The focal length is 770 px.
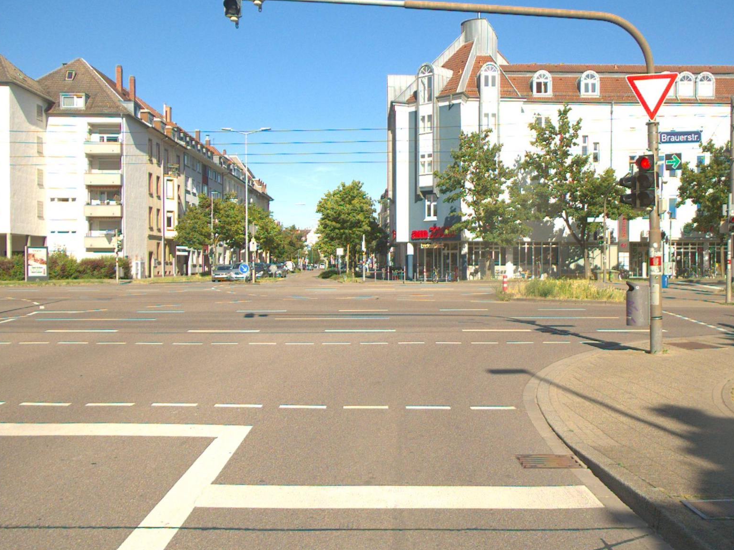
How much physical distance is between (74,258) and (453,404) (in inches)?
2352

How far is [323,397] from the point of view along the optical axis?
9.13m

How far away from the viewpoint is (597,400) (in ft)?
28.4

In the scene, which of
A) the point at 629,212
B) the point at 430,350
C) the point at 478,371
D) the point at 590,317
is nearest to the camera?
the point at 478,371

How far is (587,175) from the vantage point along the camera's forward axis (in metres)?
53.9

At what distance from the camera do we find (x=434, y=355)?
41.7ft

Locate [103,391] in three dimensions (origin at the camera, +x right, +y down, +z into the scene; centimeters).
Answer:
(-313, 133, 934)

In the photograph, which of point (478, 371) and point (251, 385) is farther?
point (478, 371)

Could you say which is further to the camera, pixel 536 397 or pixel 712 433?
pixel 536 397

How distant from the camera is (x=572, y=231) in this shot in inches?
2243

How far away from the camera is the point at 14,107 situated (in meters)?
62.8

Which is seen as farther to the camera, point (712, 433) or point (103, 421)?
point (103, 421)

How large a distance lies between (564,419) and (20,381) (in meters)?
6.87

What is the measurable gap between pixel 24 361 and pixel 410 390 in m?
6.37

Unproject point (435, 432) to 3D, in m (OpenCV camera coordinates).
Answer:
(0.64, 1.42, 7.25)

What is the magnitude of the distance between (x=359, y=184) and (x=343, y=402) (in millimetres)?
69759

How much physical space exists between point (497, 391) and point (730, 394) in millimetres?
2690

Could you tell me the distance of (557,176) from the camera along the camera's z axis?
185ft

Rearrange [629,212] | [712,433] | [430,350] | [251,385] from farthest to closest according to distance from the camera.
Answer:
[629,212], [430,350], [251,385], [712,433]

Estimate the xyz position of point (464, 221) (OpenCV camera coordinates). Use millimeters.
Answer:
(6814, -3520, 53025)

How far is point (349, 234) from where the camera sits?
251ft

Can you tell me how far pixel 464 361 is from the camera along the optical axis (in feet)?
39.4

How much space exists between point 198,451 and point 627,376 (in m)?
6.07
